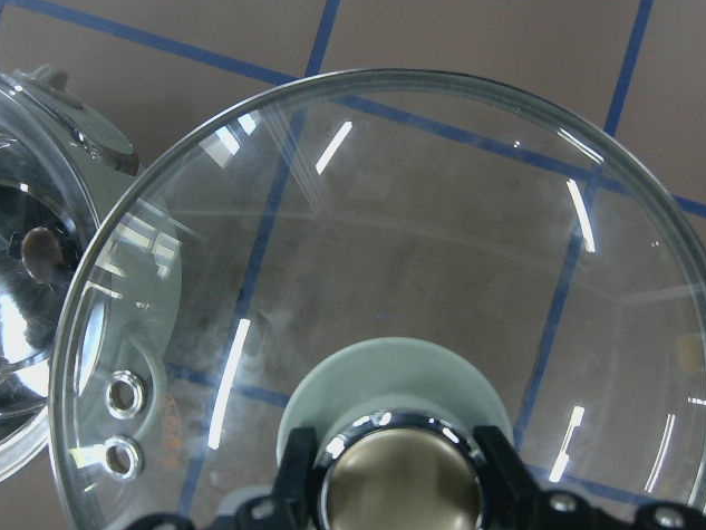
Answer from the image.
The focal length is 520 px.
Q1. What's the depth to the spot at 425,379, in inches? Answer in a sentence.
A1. The spot at 425,379 is at a depth of 6 in.

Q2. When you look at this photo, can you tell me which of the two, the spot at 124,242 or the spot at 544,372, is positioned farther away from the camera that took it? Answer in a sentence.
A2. Between the spot at 124,242 and the spot at 544,372, the one lying at greater depth is the spot at 544,372.

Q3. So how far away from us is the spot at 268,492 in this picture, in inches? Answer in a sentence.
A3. The spot at 268,492 appears at a camera distance of 9 in.

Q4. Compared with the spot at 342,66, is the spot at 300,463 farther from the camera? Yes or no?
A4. no

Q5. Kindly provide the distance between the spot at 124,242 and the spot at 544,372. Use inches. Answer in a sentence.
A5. Going straight from the spot at 124,242 to the spot at 544,372 covers 11 in.

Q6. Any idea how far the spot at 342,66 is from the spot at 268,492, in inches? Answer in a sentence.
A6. Going straight from the spot at 342,66 to the spot at 268,492 covers 12 in.

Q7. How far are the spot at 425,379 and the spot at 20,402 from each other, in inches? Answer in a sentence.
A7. From the spot at 425,379 to the spot at 20,402 it is 12 in.

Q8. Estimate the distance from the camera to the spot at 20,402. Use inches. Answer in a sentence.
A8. Along the camera's viewing axis, the spot at 20,402 is 13 in out.

